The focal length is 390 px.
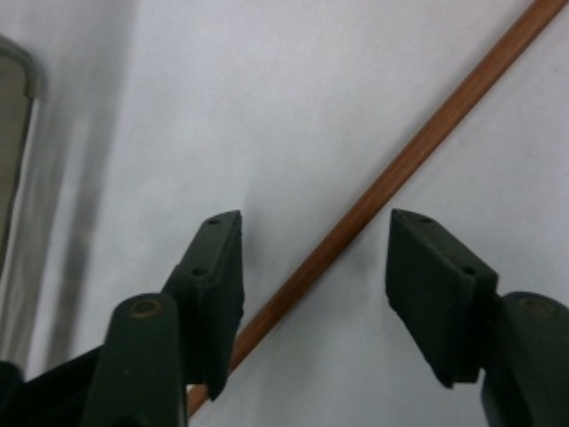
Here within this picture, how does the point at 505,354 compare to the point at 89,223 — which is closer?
the point at 505,354

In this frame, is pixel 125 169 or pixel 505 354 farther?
pixel 125 169

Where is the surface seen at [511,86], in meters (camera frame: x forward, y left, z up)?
(0.114, -0.068, 0.038)

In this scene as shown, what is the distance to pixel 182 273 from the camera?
7.2 centimetres

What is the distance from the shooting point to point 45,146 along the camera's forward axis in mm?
117

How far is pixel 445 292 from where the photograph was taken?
0.073 metres

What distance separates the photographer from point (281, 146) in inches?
4.58

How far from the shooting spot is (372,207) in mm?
117

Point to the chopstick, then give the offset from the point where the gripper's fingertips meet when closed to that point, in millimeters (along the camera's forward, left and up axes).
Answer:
(404, 164), offset (2, -26, 22)

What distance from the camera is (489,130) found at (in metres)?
0.115

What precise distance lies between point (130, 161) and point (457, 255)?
9.4 cm

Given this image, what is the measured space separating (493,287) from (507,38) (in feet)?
0.276

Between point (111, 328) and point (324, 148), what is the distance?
0.255 feet

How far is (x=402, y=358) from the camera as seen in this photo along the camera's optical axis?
11.9cm

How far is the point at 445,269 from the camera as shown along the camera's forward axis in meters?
0.073

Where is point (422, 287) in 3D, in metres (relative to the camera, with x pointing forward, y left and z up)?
(0.081, -0.029, -0.016)
